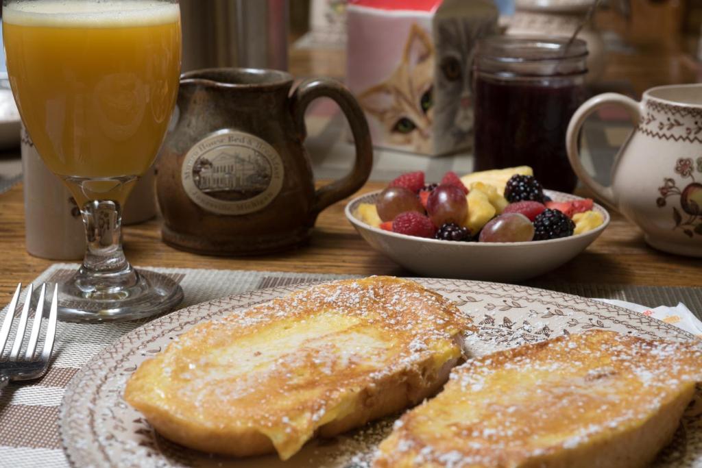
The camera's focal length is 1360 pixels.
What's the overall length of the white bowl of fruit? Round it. Maybe 13 cm.
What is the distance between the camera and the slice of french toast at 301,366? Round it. The depth is 53 cm.
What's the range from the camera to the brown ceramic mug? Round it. Its depth is about 73 cm.
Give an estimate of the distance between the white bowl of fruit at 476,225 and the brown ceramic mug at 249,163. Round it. Estimated: 13 cm.
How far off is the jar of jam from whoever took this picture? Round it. It's about 84 cm away.
